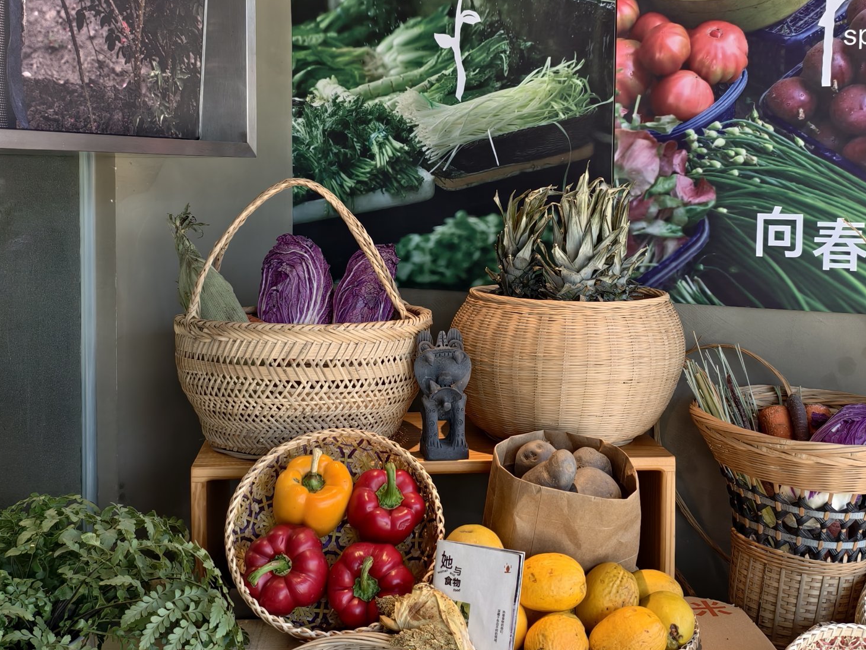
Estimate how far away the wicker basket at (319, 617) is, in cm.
127.5
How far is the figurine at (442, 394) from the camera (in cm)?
150.9
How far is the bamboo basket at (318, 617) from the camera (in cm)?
127.5
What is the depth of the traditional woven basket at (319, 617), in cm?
127.5
